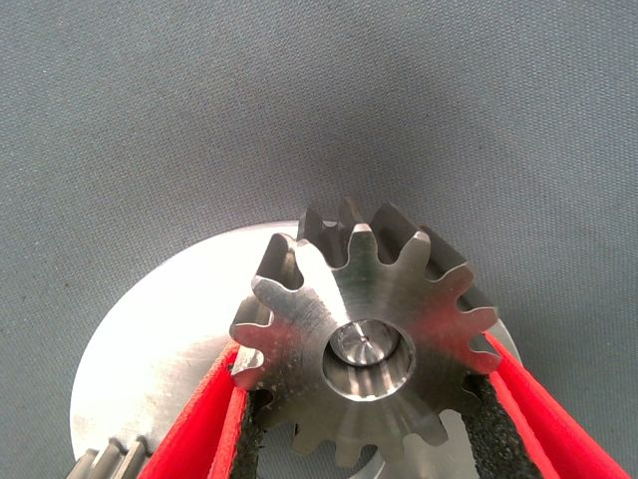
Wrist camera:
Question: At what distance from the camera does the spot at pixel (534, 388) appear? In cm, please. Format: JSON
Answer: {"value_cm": 7}

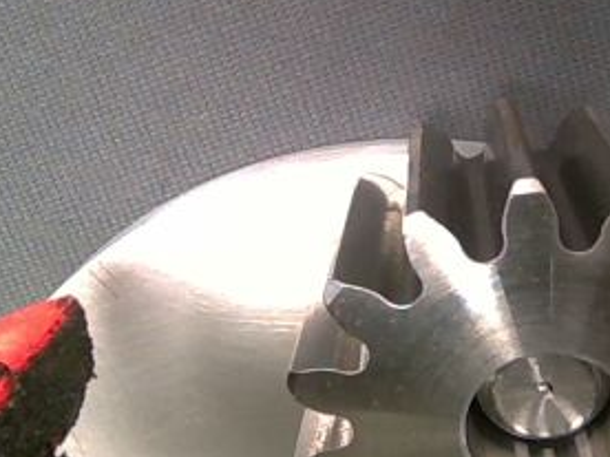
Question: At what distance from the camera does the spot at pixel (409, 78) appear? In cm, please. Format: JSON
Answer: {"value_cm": 11}

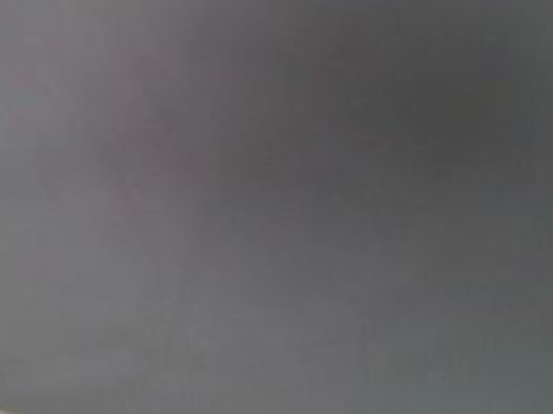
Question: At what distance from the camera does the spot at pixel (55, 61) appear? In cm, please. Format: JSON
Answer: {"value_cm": 23}

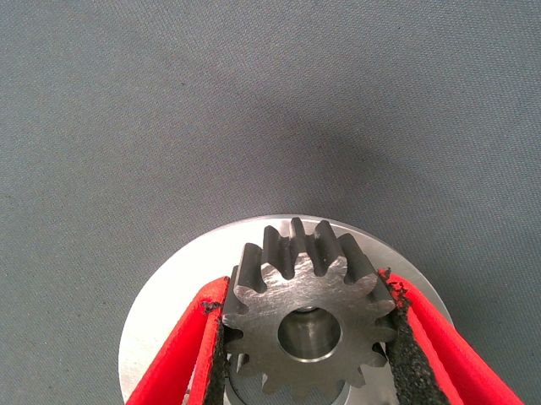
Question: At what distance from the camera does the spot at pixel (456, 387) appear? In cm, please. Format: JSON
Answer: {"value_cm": 6}

